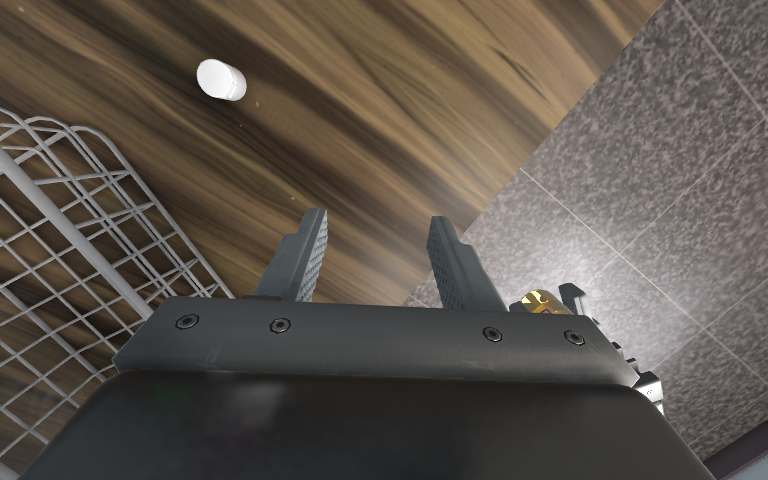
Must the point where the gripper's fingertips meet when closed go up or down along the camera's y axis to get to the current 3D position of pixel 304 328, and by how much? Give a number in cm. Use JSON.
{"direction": "down", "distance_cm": 2.7}

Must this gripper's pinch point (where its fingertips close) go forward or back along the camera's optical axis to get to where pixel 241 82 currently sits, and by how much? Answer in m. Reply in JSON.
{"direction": "forward", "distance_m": 0.047}

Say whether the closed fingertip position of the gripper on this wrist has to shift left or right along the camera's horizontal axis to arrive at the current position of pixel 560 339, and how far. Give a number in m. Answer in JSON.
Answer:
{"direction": "right", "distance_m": 0.046}

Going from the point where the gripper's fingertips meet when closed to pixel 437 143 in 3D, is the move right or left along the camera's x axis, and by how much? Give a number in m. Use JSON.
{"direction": "right", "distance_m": 0.046}

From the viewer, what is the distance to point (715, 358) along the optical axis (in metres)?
1.340

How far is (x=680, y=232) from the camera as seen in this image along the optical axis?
3.641ft

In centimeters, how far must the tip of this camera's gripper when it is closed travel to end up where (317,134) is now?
11.5

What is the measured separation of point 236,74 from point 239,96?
1.6cm

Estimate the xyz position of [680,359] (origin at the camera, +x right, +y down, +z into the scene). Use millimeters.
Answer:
(1326, 535, 1333)

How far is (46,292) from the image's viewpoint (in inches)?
10.72

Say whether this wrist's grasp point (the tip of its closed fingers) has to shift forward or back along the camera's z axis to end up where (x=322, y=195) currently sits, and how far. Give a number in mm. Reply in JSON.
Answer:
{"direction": "forward", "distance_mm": 88}

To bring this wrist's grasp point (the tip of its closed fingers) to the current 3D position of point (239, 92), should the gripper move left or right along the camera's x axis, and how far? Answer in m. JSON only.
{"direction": "left", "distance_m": 0.100}

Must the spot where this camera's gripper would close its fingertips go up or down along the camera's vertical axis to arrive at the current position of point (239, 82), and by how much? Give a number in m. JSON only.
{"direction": "up", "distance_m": 0.103}

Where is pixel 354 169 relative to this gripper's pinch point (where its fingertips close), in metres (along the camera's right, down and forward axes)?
(-0.021, -0.051, 0.081)

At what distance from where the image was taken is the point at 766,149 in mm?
1013

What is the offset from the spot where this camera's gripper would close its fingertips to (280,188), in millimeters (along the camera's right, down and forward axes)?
(-83, -36, 84)

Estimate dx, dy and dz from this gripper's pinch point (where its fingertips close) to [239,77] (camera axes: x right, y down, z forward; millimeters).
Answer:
(-98, -107, 45)

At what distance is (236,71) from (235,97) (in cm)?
1.7

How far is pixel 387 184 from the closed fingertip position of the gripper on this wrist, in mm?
96
